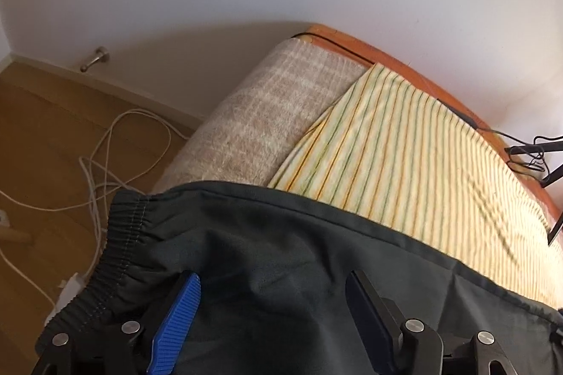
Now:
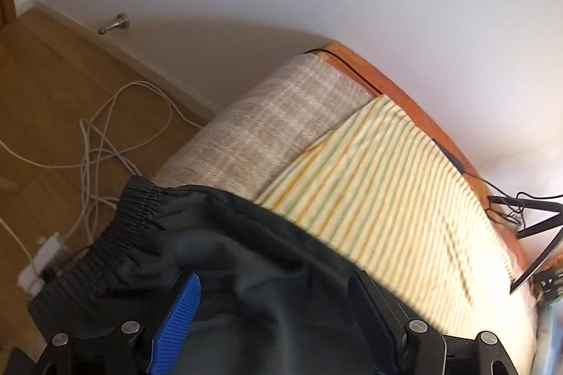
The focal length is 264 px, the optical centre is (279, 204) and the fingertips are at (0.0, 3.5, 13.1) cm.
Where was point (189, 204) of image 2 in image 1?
[182, 204]
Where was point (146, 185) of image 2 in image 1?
[134, 197]
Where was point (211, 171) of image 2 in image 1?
[208, 171]
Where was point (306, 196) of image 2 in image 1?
[318, 176]
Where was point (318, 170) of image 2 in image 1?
[325, 149]
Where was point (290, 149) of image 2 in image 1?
[290, 133]
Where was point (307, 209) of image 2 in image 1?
[322, 190]
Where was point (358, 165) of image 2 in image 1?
[367, 137]
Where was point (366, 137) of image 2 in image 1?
[369, 108]
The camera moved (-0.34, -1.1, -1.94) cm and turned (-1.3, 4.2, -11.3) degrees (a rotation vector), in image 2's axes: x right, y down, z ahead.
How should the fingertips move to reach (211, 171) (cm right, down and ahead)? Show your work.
Match in image 1: (208, 171)
Lens distortion: small
Without the rotation = (208, 171) rotated by (1.3, -4.2, 11.3) degrees = (195, 149)
Parallax in y = 149 − 171 = -22 px
Pixels from centre = 149 − 204 = -55 px
Depth = (focal length × move down − pixels from centre × move ahead) / parallax = (264 × (-1.1) − (-55) × (-1.94)) / (-22) = (-290.4 − 106.7) / (-22) = -397.1 / (-22) = 18.1 cm
Right of the camera ≈ -4.8 cm
Down from the camera ≈ -2.3 cm
Offset = (right, down, depth) − fingertips = (-4.8, -2.3, 18.1) − (0.0, 3.5, 13.1) = (-4.8, -5.8, 5.0) cm
Between the fingers? no
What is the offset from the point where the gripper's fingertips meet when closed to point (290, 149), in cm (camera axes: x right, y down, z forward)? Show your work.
Match in image 1: (290, 133)
Lens distortion: small
Without the rotation = (290, 133) rotated by (1.3, -4.2, 11.3) degrees = (285, 128)
Parallax in y = 128 − 149 = -21 px
Pixels from centre = 128 − 204 = -76 px
Depth = (focal length × move down − pixels from centre × move ahead) / parallax = (264 × (-1.1) − (-76) × (-1.94)) / (-21) = (-290.4 − 147.44) / (-21) = -437.84 / (-21) = 20.8 cm
Right of the camera = (x − centre x) × depth / focal length = (290 − 279) × 20.8 / 264 = 0.9 cm
Down from the camera = (y − centre y) × depth / focal length = (149 − 204) × 20.8 / 264 = -4.3 cm
Offset = (right, down, depth) − fingertips = (0.9, -4.3, 20.8) − (0.0, 3.5, 13.1) = (0.9, -7.8, 7.7) cm
Between the fingers? no
